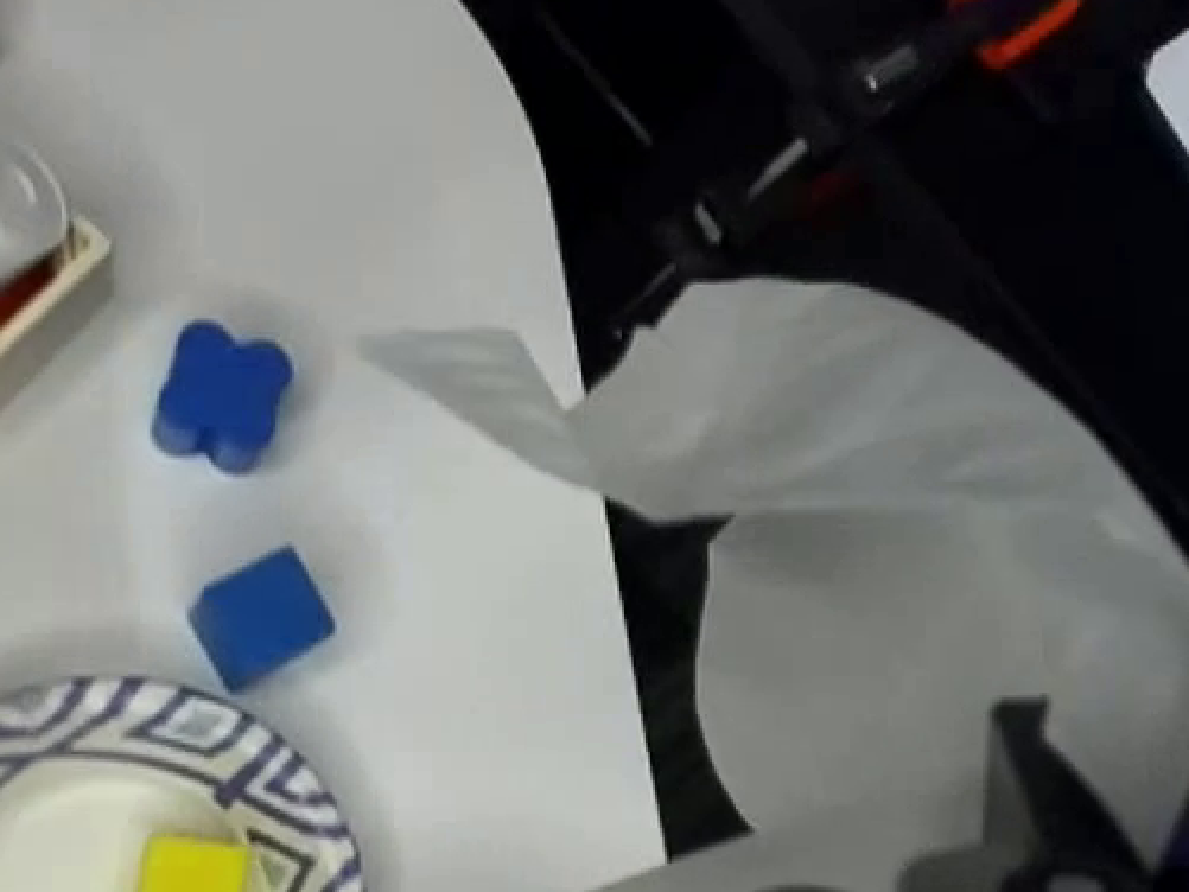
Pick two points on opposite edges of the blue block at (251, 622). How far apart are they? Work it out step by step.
Physical size ≈ 4.0 cm
Opposite edges: (203, 649), (315, 587)
Size in pixels = √((315 − 203)² + (649 − 587)²) = 128 px
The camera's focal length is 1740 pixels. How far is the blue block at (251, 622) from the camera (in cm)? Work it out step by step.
Distance = focal length × physical size / size in pixels = 1740 × 4.0 / 128 = 54.4 cm
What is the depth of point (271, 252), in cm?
59.0
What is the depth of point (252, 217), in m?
0.588
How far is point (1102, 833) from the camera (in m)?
0.139
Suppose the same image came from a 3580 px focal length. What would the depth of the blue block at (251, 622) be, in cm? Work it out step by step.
Distance = focal length × physical size / size in pixels = 3580 × 4.0 / 128 = 111.9 cm
